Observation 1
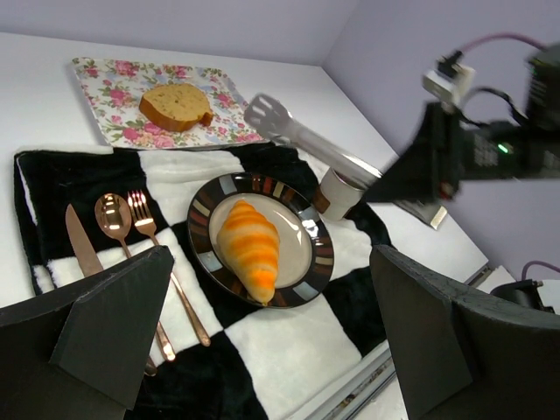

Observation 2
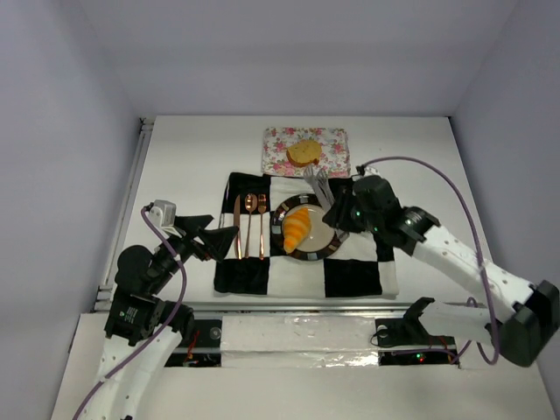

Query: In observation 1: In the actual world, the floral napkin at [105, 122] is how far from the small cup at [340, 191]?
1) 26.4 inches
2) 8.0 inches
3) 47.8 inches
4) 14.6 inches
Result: 4) 14.6 inches
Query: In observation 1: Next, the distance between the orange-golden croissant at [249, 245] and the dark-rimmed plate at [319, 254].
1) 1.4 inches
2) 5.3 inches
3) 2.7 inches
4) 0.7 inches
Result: 2) 5.3 inches
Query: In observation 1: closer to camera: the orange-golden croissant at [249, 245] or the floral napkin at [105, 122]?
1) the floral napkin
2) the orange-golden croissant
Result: 2) the orange-golden croissant
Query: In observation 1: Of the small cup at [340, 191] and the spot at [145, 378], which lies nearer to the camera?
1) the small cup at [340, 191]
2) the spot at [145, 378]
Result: 2) the spot at [145, 378]
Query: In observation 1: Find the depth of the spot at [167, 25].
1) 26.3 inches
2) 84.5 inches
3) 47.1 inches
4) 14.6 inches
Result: 1) 26.3 inches
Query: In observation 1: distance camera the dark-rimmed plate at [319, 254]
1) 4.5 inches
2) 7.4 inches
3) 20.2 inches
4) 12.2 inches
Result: 3) 20.2 inches
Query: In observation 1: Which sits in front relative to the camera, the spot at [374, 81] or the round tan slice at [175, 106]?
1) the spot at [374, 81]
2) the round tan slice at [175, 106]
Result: 2) the round tan slice at [175, 106]
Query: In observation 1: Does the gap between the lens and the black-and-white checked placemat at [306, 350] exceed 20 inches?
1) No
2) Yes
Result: 1) No
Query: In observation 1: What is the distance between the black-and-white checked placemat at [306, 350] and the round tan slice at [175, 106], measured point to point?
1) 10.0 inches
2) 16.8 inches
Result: 2) 16.8 inches
